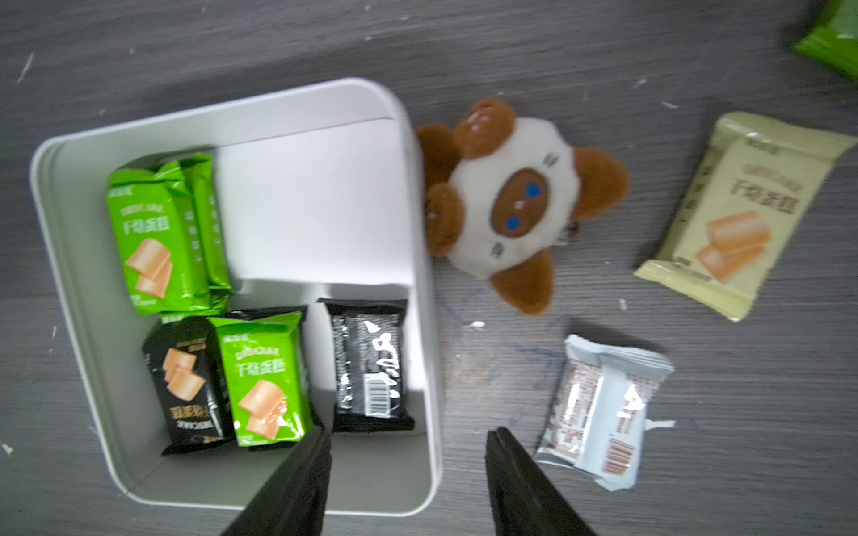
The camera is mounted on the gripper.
Prompt: Turn the image a quarter turn counterclockwise. Which of the green packet near (260, 345) or the plush toy would then be further left?
Response: The plush toy

Prompt: Would choosing the black packet near (364, 320) be an error if the request was for whichever of the black packet near (364, 320) and the white packet near (612, 380) is further left in the image?
Response: No

Prompt: Reading the image line by line, starting at the top like a page of text, which of the plush toy or the green packet near (260, 345) comes later?
Response: The green packet

Prompt: An arm moving in from the image's right side grabs the first object it reaches horizontally. Which is it, the plush toy or the black packet near (364, 320)?
Response: The plush toy

Prompt: Suppose a straight sweep across the picture passes the plush toy and then the green packet near (260, 345). Does it end on the left or right side?
Response: Left

